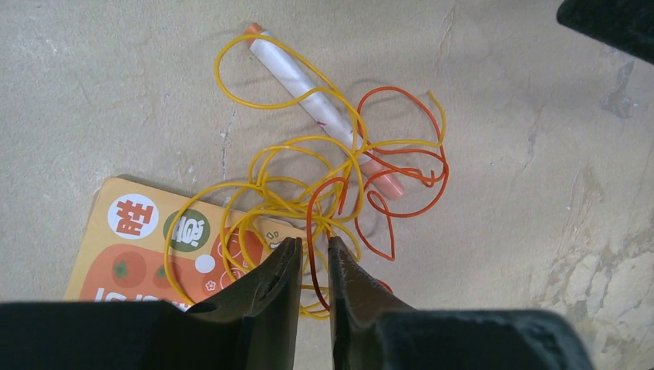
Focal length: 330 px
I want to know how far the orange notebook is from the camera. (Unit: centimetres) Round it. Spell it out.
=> Sixteen centimetres
